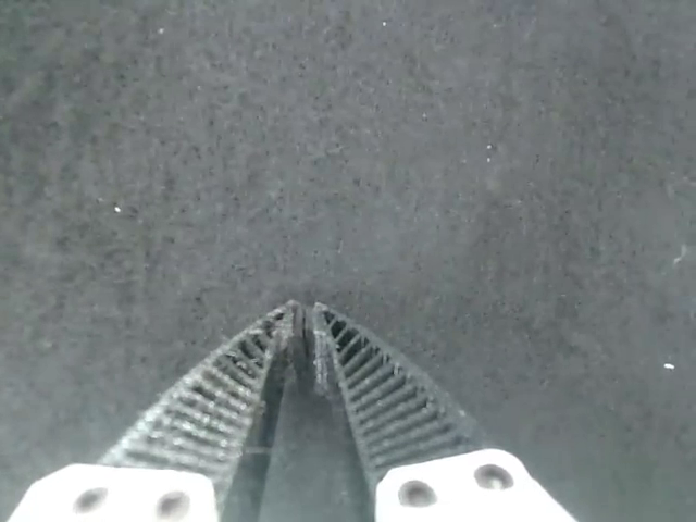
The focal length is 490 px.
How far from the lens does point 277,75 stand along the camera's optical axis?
4.95 inches

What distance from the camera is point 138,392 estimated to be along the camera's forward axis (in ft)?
0.408

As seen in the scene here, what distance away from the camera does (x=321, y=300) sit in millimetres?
129

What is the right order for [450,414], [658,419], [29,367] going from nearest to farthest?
[450,414] < [29,367] < [658,419]

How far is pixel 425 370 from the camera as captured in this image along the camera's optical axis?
0.133 metres

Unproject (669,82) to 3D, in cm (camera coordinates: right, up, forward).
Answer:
(9.4, 4.9, 14.2)

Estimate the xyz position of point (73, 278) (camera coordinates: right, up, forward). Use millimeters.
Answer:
(-65, -6, 120)

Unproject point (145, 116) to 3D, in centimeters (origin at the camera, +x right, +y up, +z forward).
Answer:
(-4.8, 3.3, 12.2)

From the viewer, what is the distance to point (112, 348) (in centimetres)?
12.2

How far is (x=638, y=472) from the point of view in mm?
146

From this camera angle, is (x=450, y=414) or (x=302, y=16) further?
(x=302, y=16)

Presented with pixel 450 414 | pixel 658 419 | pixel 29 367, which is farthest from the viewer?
pixel 658 419

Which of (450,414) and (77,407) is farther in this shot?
(77,407)

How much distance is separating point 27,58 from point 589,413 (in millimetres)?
175

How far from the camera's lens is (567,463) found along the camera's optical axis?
143 millimetres

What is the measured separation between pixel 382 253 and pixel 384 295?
1.1 cm

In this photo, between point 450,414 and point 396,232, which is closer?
point 450,414

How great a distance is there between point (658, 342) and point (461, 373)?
60 millimetres

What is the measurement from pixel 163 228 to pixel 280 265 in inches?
1.18

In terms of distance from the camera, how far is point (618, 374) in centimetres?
14.3

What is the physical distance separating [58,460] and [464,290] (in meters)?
0.111

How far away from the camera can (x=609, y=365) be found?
5.59 inches
